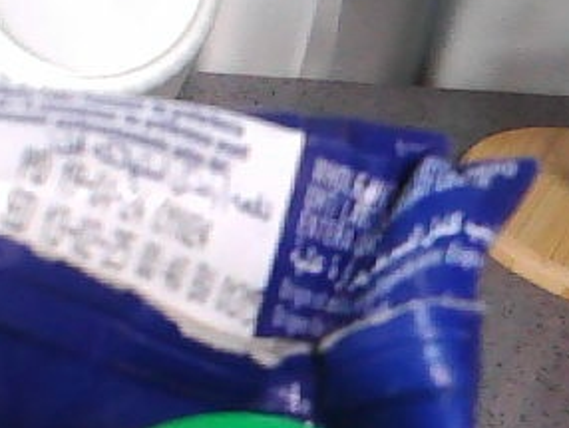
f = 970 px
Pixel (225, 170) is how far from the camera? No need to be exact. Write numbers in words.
Eight centimetres.
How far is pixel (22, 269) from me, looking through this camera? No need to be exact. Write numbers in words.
Seven centimetres.
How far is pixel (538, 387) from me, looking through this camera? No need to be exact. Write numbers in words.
Thirty-six centimetres.
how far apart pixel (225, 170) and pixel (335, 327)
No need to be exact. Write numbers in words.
Two centimetres.
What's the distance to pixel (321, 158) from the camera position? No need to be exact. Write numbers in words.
Eight centimetres.
